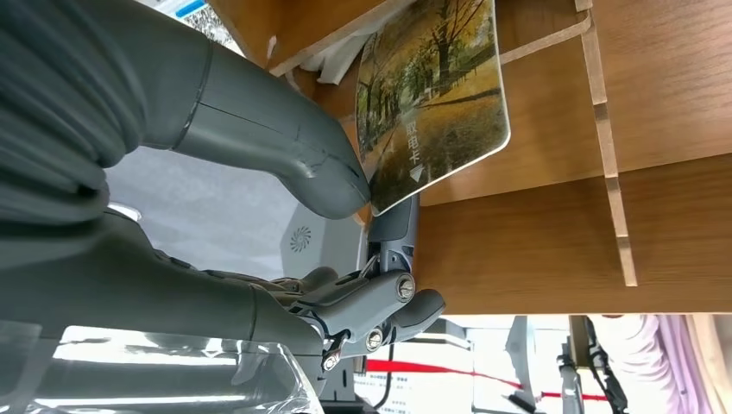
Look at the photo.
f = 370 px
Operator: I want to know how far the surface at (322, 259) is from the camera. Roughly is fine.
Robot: roughly 1.17 meters
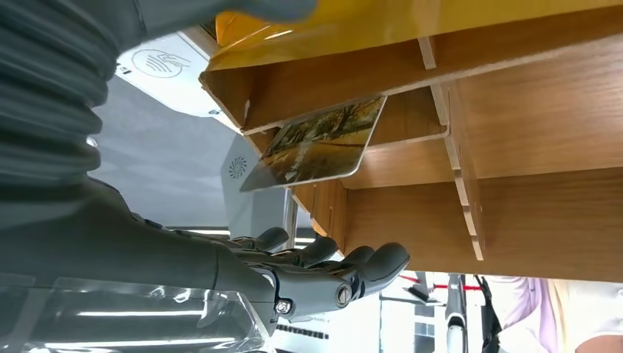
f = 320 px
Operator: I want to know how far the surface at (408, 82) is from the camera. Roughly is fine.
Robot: roughly 0.11 meters
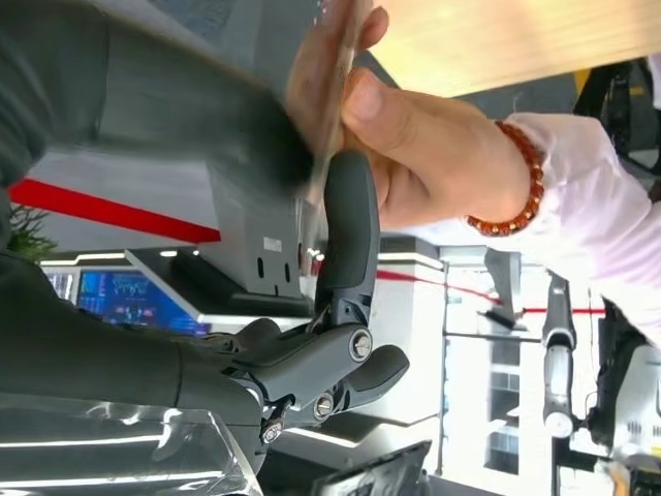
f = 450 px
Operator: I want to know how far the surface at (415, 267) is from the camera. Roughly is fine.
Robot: roughly 5.24 meters
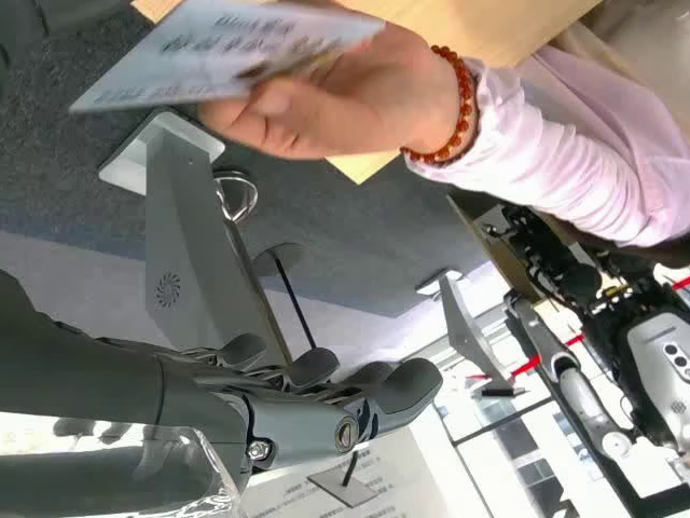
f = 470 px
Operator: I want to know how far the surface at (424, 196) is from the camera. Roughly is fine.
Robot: roughly 2.51 meters
